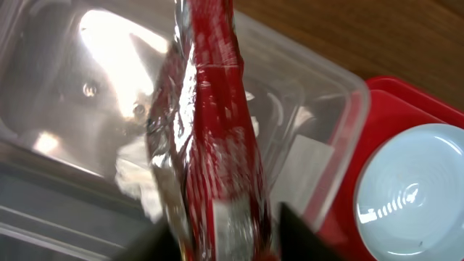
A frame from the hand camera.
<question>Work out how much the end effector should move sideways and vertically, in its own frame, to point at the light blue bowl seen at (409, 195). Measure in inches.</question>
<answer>8.7 inches right / 5.0 inches down.</answer>
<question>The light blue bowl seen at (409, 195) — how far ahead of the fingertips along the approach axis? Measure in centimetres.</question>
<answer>15.5 centimetres.</answer>
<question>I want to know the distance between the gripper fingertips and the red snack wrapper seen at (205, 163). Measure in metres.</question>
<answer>0.032 metres.</answer>
